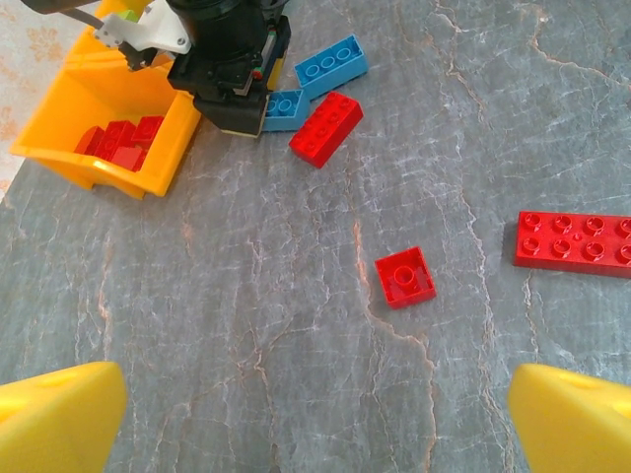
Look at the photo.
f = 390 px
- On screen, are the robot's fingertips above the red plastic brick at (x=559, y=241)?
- No.
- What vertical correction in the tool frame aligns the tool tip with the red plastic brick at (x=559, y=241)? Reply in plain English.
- The up/down offset of the red plastic brick at (x=559, y=241) from the tool axis, in the gripper's own frame, is 1.2 in down.
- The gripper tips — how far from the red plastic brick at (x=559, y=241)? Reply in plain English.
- Right now, the red plastic brick at (x=559, y=241) is 8.1 in from the gripper tips.
